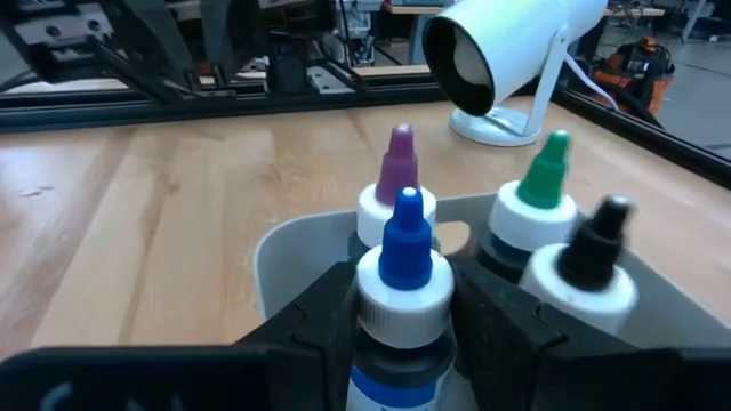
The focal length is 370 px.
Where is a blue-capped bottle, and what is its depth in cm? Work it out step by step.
Position in the image: (402, 274)
Opposite edges: (360, 297), (449, 303)
Size in the image = √((449 − 360)² + (303 − 297)²) = 89 px
Physical size ≈ 2.2 cm
Distance from the camera = focal length × physical size / size in the image = 370 × 2.2 / 89 = 9.1 cm
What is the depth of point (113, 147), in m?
0.368
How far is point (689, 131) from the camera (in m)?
2.426
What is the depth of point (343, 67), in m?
0.468
